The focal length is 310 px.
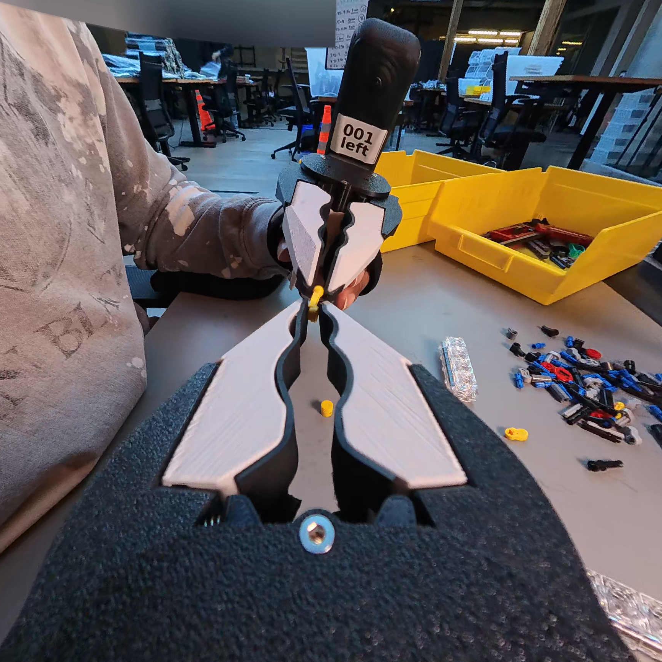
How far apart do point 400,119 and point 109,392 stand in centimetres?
276.2

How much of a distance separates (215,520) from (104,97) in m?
0.367

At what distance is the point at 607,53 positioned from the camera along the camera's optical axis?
16.112 ft

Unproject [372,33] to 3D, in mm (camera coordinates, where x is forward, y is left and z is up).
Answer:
(189, -25, 178)

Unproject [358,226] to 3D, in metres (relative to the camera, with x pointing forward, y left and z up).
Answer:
(0.194, -0.017, 0.065)

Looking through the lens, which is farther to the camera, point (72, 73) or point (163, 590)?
point (72, 73)

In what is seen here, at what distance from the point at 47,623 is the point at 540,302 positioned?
478mm

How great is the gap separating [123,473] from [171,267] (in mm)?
354

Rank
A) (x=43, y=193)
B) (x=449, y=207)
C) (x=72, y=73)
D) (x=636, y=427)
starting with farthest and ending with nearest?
1. (x=449, y=207)
2. (x=636, y=427)
3. (x=72, y=73)
4. (x=43, y=193)

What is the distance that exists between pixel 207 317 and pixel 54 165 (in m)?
0.178

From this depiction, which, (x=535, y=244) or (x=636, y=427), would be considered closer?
(x=636, y=427)

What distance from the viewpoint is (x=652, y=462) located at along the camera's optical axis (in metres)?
0.238

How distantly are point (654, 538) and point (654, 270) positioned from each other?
48.0cm

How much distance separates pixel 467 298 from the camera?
408 millimetres

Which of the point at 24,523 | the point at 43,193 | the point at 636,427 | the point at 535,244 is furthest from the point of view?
the point at 535,244

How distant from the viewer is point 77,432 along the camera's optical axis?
0.189 meters

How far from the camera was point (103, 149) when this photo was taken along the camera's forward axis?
24.8 centimetres

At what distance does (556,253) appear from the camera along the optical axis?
0.504 m

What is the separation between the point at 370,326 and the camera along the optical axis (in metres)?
0.350

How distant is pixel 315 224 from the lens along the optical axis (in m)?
0.180

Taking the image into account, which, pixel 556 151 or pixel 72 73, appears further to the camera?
pixel 556 151

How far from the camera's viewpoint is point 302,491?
0.663ft

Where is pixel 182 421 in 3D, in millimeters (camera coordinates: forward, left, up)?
(75, 37, -22)
